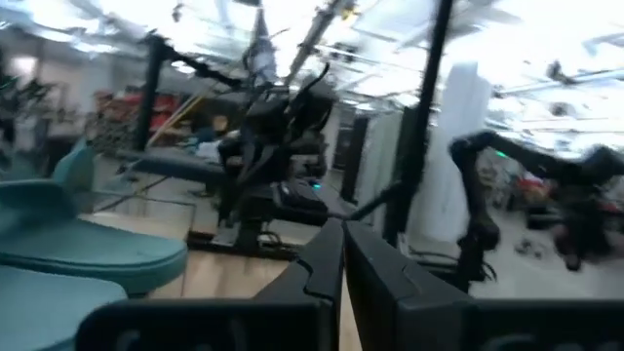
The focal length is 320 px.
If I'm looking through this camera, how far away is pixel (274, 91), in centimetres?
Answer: 46.6
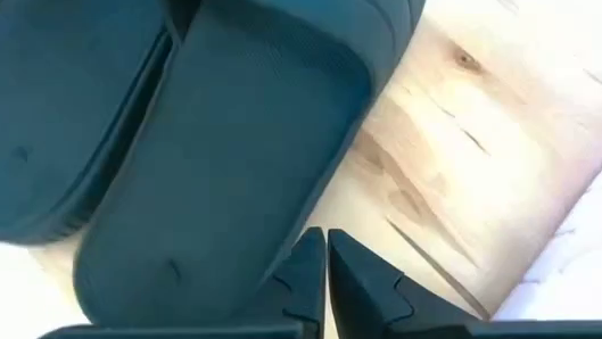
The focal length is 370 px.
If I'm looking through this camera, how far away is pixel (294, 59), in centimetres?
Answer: 12.9
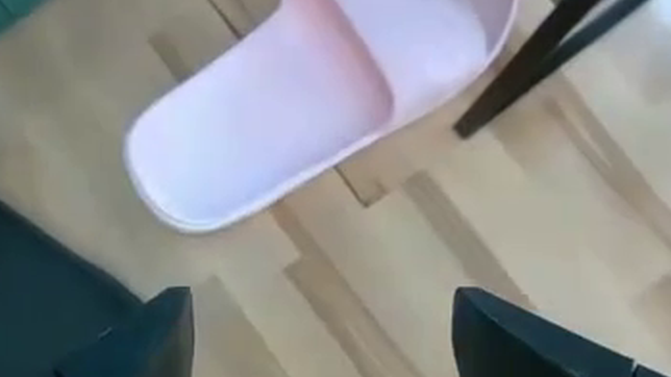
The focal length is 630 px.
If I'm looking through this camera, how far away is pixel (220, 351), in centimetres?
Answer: 33.0
